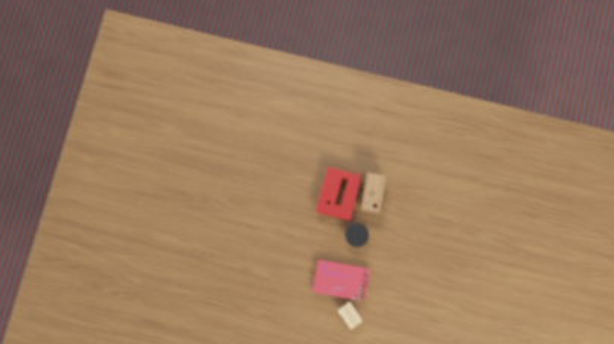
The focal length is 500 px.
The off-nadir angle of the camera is 12°.
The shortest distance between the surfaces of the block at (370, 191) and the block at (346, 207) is 1.0 centimetres.
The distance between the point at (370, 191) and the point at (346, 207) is 6.2 centimetres.
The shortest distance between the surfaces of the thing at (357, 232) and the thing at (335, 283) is 3.9 centimetres.
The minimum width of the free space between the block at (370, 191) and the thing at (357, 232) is 2.9 centimetres.
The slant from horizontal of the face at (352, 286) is 0°.
